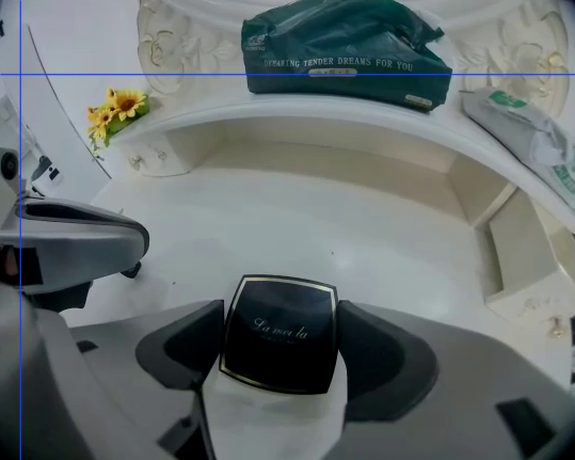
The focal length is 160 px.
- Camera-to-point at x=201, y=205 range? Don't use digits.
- Seventeen centimetres.
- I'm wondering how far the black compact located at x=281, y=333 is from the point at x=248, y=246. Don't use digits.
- Eight centimetres.
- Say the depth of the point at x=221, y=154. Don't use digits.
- Twenty-three centimetres.
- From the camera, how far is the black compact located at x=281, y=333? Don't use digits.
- Nine centimetres.
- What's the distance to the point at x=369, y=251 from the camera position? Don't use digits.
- Thirteen centimetres.
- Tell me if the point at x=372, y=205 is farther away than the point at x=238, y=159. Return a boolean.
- False
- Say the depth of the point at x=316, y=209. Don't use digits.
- Sixteen centimetres.
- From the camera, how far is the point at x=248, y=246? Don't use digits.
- Fourteen centimetres.
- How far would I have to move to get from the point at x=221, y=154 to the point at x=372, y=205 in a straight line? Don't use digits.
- Twenty-three centimetres.
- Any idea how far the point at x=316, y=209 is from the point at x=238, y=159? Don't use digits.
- Fifteen centimetres.
